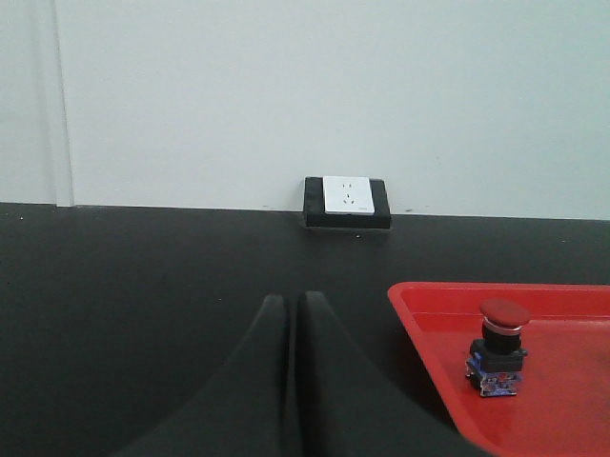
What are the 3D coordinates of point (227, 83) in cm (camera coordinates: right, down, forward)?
(-11.8, -21.9, 82.4)

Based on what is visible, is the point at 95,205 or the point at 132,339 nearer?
the point at 132,339

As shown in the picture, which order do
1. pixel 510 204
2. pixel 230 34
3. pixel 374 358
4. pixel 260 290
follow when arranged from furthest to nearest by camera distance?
pixel 510 204 → pixel 230 34 → pixel 260 290 → pixel 374 358

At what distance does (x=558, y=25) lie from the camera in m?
0.814

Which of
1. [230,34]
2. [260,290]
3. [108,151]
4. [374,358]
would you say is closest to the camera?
[374,358]

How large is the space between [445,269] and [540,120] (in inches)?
15.61

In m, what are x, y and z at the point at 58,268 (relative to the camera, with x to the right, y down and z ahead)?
(-0.306, 0.079, 0.613)

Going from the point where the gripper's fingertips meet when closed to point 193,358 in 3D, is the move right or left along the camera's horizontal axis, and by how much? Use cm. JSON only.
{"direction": "left", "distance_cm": 9.5}

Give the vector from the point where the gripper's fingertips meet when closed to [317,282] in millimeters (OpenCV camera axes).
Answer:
(30, 66, 487)

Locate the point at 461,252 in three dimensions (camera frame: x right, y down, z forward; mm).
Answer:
(257, 69, 726)

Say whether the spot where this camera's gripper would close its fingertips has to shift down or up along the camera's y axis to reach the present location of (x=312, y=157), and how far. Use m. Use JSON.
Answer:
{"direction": "up", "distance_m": 0.124}

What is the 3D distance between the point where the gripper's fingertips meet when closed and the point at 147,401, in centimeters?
31.6

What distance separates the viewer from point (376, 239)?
76.7cm

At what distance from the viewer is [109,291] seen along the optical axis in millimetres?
560

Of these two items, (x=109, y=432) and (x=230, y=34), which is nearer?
(x=109, y=432)

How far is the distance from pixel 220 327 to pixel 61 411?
0.166 metres

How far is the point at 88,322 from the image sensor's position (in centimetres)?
49.4

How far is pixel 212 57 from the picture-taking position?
810 millimetres

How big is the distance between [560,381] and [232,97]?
64.1 cm

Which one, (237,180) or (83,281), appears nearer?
(83,281)

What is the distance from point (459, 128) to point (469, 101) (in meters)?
0.049

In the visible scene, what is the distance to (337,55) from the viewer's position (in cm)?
81.6

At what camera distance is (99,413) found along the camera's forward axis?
1.205ft

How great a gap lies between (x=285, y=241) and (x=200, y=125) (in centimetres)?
27.4

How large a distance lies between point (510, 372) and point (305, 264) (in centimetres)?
31.8

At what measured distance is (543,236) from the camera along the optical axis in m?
0.816

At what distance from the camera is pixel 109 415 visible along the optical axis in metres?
0.367
